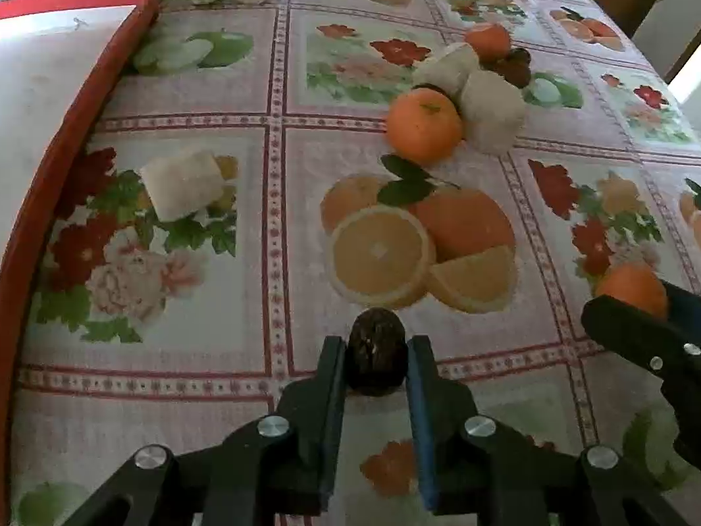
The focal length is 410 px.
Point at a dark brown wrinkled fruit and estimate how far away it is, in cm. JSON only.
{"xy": [378, 350], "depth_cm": 11.1}
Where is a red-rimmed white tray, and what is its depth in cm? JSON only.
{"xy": [72, 133], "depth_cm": 13.1}
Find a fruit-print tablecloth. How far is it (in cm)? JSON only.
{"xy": [381, 251], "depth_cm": 16.4}
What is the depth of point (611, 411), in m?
0.148
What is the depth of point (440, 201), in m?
0.185
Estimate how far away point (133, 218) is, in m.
0.144
